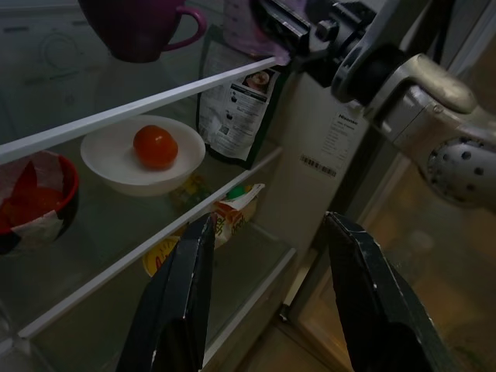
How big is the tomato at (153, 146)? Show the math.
Real size ≈ 6.3 cm
Endpoints: (138, 131), (171, 163)
Size in pixels = sqrt((171 - 138)^2 + (163 - 131)^2) = 46 px
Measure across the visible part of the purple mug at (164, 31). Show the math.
Real size ≈ 10.4 cm
Endpoints: (95, 31), (204, 31)
Size in pixels = 204 - 95 = 109 px
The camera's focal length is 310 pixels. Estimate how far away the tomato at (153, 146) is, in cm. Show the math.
Depth = focal length * real size / size in pixels = 310 * 6.3 / 46 = 42.5 cm
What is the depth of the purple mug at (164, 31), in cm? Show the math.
Depth = focal length * real size / size in pixels = 310 * 10.4 / 109 = 29.6 cm
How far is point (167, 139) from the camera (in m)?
0.44
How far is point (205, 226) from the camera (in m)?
0.10
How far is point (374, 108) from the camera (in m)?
0.23
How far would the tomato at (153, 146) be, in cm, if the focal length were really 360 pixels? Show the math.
Depth = focal length * real size / size in pixels = 360 * 6.3 / 46 = 49.3 cm
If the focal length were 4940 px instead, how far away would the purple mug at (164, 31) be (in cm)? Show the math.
Depth = focal length * real size / size in pixels = 4940 * 10.4 / 109 = 471.3 cm
